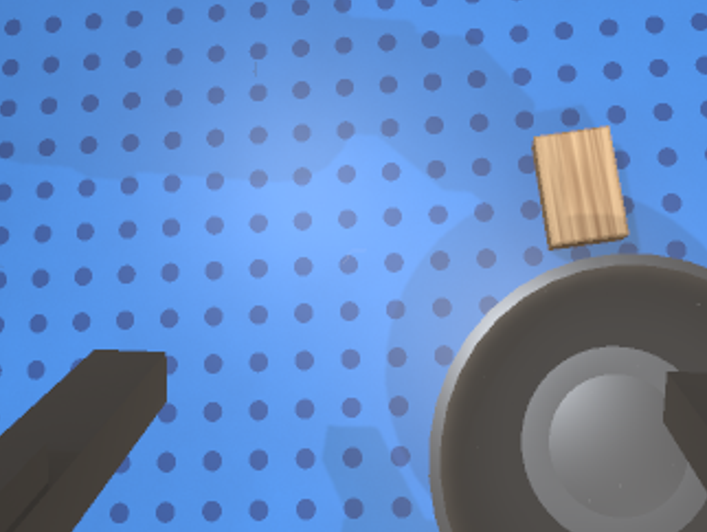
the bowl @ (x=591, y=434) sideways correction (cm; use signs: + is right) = 5
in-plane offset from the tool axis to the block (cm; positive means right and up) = (5, 2)
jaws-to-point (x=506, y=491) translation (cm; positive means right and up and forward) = (3, -6, 7)
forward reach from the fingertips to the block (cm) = 9
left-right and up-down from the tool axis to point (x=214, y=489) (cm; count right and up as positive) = (-6, -7)
